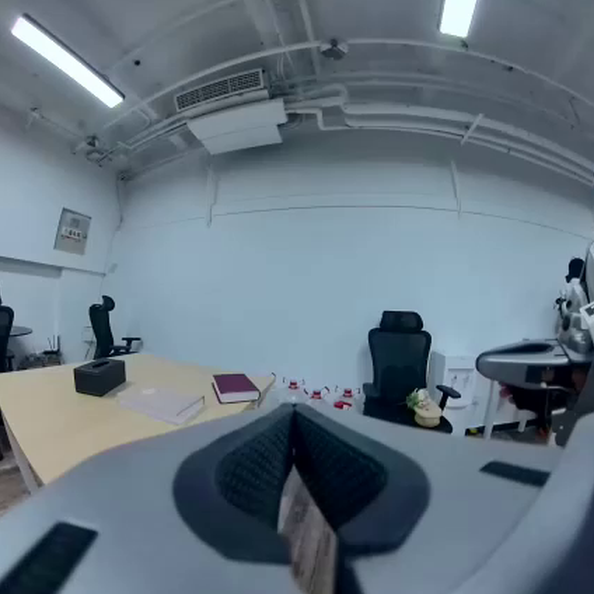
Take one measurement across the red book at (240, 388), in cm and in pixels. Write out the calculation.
Physical span: about 16.6 cm
Endpoints: (215, 388), (257, 388)
Span in the image = 257 - 215 = 42 px
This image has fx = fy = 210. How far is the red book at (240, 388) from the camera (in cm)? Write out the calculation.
Distance = focal length * physical span / span in the image = 210 * 16.6 / 42 = 83.0 cm
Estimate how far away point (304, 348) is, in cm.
188.1
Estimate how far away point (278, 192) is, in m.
2.050
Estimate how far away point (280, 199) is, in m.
2.034
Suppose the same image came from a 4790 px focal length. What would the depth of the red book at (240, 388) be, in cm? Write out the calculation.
Distance = focal length * physical span / span in the image = 4790 * 16.6 / 42 = 1893.2 cm
